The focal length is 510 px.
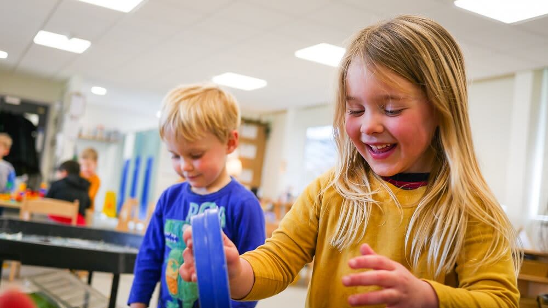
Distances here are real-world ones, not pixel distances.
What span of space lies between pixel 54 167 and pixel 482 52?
7064mm

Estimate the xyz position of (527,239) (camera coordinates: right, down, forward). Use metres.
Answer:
(2.56, 0.86, 5.14)

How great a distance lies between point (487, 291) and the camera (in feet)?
2.23

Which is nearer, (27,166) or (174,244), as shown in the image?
(174,244)

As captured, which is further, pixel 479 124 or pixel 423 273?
pixel 479 124

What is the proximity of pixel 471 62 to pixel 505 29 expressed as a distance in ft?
3.60

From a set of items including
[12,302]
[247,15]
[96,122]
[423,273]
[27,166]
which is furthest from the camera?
[96,122]

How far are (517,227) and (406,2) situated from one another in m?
3.06

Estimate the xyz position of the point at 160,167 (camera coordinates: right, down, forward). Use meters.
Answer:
(-2.15, 0.27, 9.70)

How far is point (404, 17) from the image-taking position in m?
0.89

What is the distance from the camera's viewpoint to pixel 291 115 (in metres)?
9.75

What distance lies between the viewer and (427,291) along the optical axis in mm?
617

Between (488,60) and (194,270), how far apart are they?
217 inches

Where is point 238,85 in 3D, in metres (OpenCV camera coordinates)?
(-0.55, -1.07, 7.95)

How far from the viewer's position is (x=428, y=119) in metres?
0.83

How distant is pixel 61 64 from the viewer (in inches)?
312

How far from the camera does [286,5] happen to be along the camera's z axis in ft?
14.3

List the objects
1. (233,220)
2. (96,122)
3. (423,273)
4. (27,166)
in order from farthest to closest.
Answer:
(96,122) > (27,166) > (233,220) > (423,273)

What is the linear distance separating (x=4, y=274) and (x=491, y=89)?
228 inches

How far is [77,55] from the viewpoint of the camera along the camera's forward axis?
716 centimetres

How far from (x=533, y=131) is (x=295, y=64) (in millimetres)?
2825

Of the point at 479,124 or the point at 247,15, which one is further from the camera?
the point at 479,124

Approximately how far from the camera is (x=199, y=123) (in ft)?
4.73
